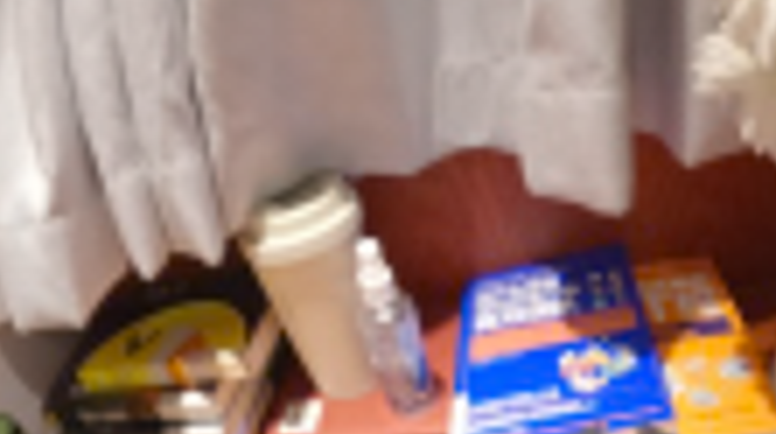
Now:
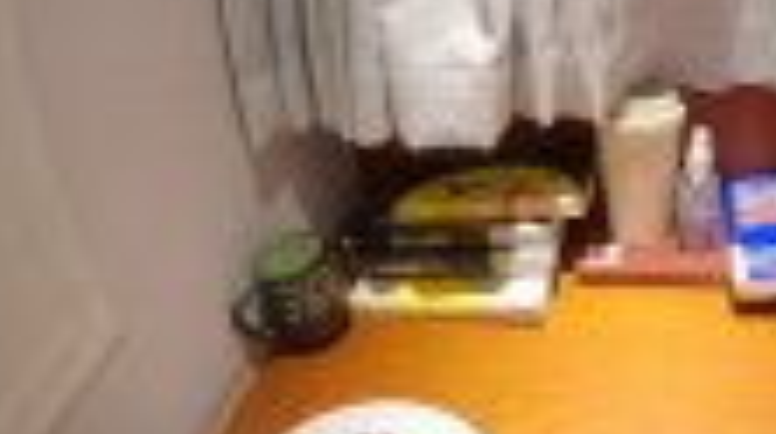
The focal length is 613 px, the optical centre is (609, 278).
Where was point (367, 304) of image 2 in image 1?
out of view
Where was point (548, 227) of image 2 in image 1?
[215, 394]
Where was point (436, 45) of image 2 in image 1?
[9, 195]
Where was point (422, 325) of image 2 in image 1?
out of view
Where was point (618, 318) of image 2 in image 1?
out of view
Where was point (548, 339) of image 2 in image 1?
out of view
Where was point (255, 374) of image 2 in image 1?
out of view
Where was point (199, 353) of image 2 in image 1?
out of view
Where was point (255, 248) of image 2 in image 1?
out of view
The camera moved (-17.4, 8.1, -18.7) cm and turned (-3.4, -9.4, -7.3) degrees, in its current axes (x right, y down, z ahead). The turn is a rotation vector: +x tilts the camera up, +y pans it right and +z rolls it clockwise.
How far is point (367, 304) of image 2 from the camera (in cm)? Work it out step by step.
In image 1: out of view, so can't triangulate
Depth ≈ 61.9 cm
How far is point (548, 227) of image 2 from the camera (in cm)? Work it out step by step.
In image 1: (215, 394)
Lens distortion: too large to triangulate
Depth ≈ 61.3 cm
